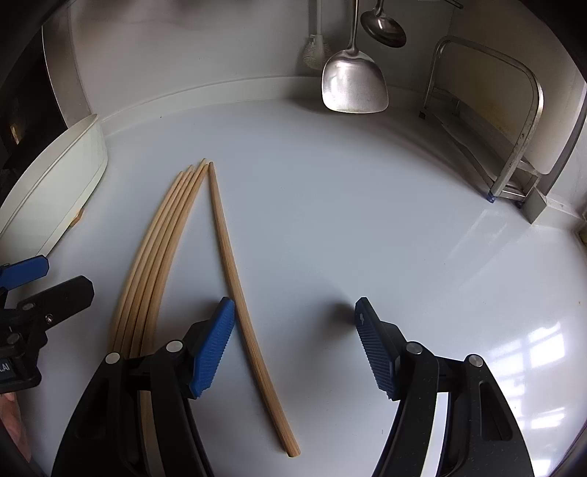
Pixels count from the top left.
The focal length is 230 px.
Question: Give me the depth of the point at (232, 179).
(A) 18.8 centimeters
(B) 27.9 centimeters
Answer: A

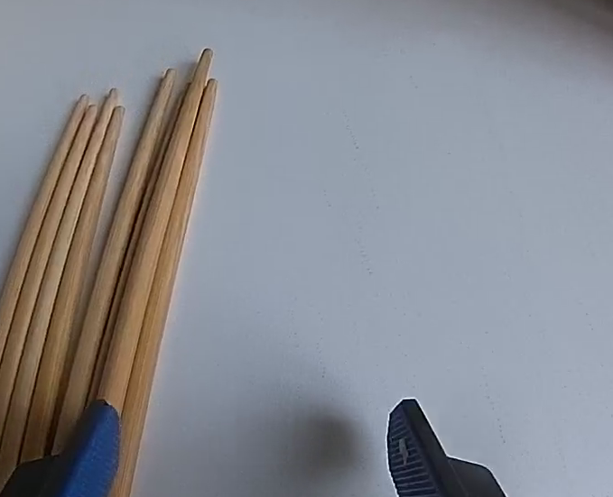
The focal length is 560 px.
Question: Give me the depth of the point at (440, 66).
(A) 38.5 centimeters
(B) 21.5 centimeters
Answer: B

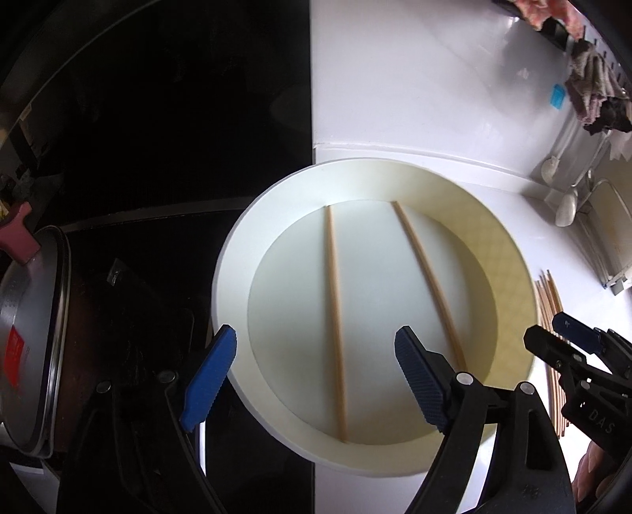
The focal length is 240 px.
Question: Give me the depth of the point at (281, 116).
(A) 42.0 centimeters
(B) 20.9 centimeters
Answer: B

